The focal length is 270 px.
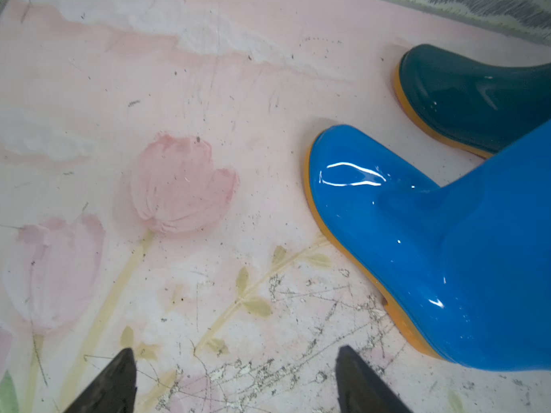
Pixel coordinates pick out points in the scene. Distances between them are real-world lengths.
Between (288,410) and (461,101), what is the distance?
0.361 m

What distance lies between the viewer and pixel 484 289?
0.224m

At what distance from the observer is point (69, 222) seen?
23.2 centimetres

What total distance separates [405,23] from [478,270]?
0.355 m

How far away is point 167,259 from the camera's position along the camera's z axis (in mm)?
247

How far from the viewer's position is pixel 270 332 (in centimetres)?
25.4

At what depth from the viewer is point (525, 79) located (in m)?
0.323

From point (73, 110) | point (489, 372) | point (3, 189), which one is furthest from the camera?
point (489, 372)

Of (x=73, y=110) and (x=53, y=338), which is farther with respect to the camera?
(x=73, y=110)

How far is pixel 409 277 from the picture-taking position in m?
0.259

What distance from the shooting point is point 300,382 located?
0.817ft

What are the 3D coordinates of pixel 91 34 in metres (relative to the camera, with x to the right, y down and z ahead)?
(-0.220, -0.193, 0.294)

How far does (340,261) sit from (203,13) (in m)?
0.333

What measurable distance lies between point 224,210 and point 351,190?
0.130m

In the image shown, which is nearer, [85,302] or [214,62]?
[85,302]

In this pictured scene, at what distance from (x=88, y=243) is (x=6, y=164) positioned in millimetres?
115

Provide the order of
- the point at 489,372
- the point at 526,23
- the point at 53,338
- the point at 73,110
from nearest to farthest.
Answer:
the point at 53,338 → the point at 73,110 → the point at 489,372 → the point at 526,23

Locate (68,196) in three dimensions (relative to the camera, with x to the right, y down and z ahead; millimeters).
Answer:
(-204, -9, 238)

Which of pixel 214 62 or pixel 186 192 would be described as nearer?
pixel 186 192

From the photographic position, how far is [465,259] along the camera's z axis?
0.753 feet

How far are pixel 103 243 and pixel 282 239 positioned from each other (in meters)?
0.177

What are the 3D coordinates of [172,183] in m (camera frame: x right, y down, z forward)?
(-0.109, -0.023, 0.269)

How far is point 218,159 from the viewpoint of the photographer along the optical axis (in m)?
0.290
